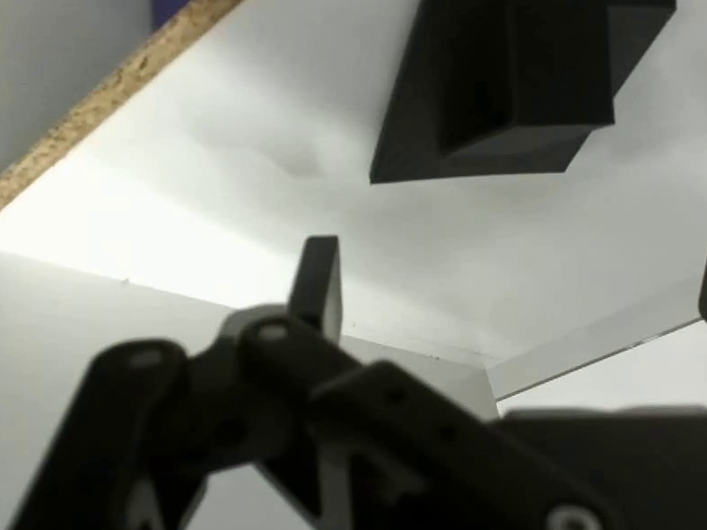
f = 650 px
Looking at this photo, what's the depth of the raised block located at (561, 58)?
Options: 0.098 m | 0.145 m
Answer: 0.145 m
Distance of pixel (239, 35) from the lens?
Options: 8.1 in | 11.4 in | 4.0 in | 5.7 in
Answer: 5.7 in
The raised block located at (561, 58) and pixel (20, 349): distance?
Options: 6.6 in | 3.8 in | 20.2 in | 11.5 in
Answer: 6.6 in
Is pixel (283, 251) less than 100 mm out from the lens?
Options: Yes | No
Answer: No
